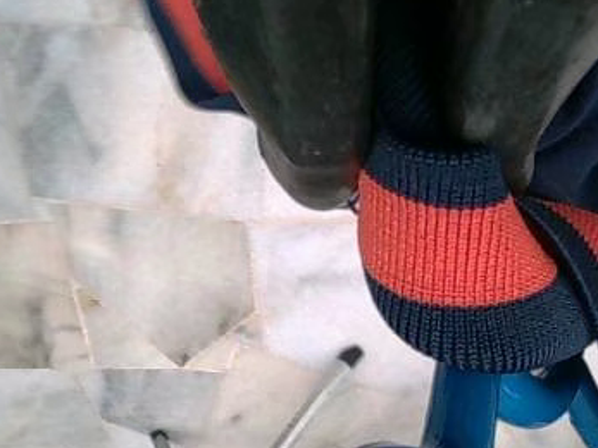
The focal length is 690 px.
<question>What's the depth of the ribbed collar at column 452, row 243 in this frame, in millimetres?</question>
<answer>Maybe 74 millimetres.</answer>
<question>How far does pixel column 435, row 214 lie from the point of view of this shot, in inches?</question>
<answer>It's about 2.8 inches away.</answer>
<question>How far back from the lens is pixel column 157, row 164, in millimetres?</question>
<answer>It's 993 millimetres away.</answer>
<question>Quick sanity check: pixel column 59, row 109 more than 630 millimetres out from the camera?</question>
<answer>yes</answer>
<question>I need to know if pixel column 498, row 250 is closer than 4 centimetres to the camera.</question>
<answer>no</answer>
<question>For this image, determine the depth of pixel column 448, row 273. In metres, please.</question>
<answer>About 0.076 metres from the camera.</answer>
